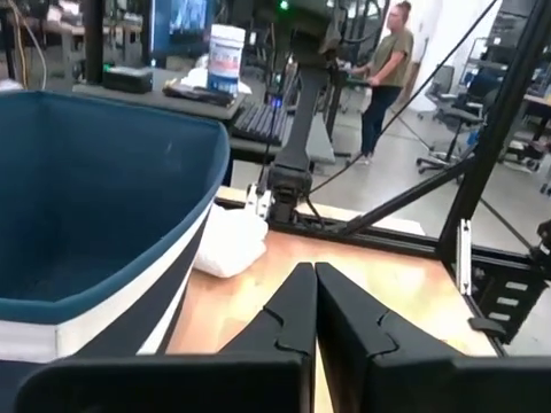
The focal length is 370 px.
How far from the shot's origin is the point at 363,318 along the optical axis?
0.07 metres

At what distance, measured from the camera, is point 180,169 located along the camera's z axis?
515 millimetres

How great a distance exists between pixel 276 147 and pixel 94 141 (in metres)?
0.64

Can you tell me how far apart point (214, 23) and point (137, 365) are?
139.9cm

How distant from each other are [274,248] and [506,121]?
19.34 inches

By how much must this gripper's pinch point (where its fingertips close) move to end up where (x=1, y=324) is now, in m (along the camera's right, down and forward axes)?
(-0.130, 0.031, 0.052)

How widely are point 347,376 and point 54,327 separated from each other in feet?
0.48

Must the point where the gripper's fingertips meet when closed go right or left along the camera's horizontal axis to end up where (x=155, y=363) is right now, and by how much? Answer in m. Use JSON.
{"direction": "left", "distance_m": 0.022}

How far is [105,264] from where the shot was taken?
583 mm

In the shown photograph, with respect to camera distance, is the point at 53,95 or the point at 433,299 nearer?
the point at 53,95

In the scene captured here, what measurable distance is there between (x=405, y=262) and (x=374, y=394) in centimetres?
77.0

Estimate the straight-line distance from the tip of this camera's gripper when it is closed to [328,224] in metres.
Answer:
0.74

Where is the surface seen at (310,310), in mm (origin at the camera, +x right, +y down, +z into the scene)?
(7, 21, 74)

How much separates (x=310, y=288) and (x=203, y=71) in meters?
1.34

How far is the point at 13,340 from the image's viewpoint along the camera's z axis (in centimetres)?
16.7

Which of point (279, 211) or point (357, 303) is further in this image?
point (279, 211)

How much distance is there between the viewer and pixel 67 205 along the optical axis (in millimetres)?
546

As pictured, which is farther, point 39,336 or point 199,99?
point 199,99

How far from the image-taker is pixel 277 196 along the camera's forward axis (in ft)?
2.62

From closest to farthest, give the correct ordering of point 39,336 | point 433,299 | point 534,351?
point 39,336
point 433,299
point 534,351

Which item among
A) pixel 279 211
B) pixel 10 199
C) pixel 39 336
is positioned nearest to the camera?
pixel 39 336

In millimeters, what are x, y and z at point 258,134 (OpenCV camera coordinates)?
(-50, -215, 1122)

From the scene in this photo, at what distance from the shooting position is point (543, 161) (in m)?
5.34

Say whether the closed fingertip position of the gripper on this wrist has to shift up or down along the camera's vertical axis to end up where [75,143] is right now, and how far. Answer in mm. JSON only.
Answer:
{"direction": "up", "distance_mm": 107}

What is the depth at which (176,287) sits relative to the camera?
0.33 m

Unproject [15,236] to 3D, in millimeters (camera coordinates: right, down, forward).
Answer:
(-346, 41, 491)

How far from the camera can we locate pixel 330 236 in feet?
2.62
